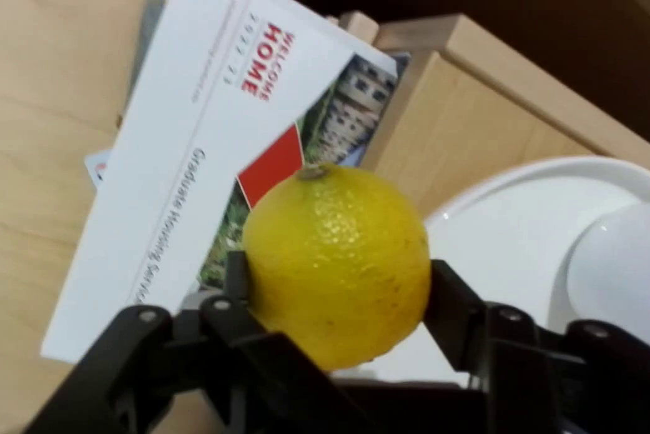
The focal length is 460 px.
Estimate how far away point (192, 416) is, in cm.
30.3
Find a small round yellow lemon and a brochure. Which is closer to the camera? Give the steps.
Small round yellow lemon: pixel (335, 269), depth ≈ 13.9 cm
Brochure: pixel (211, 134), depth ≈ 23.5 cm
Comparison: 13.9 < 23.5
Closer: small round yellow lemon
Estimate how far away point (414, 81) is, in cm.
23.3
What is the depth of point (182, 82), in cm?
22.2
